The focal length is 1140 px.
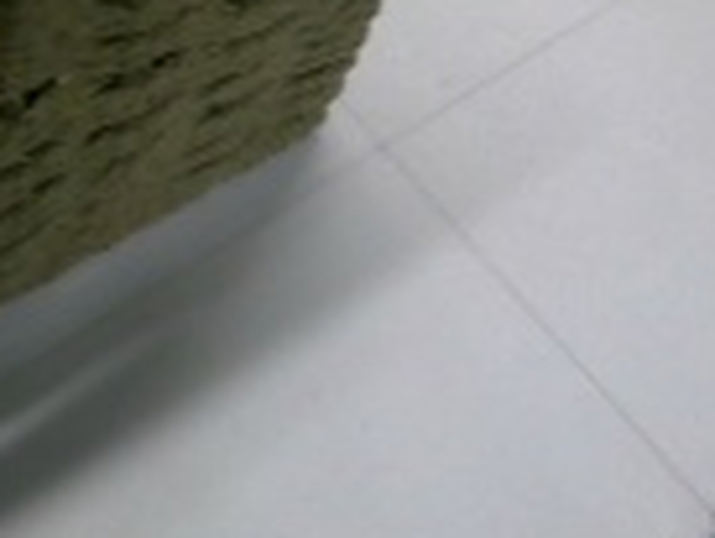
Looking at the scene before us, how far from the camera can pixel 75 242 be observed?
20.9cm

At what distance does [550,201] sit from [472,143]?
0.87 inches

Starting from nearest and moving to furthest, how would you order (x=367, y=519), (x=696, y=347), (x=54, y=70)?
(x=54, y=70) → (x=367, y=519) → (x=696, y=347)

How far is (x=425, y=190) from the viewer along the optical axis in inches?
10.17

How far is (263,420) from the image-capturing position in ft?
0.721

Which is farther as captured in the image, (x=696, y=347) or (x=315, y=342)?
(x=696, y=347)

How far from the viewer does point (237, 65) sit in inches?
7.88

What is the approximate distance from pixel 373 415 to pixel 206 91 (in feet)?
0.239

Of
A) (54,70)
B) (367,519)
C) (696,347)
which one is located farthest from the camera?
(696,347)

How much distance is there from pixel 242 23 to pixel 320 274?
2.65 inches

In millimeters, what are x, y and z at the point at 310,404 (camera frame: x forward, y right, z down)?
(224, -10, 27)

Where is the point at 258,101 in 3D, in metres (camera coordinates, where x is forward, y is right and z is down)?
(0.219, -0.020, -0.032)

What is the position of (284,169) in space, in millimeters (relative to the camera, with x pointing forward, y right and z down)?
(250, -17, -22)

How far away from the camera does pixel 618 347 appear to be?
9.95 inches

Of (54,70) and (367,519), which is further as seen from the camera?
(367,519)

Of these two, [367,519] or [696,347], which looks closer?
[367,519]

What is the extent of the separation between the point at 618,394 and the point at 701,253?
0.046m

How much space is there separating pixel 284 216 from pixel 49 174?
7.3cm

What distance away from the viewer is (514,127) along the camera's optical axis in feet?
0.902

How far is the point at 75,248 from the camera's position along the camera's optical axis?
0.213 m

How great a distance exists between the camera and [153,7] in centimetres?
16.3

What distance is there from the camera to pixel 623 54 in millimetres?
296

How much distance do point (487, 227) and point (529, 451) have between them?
53mm
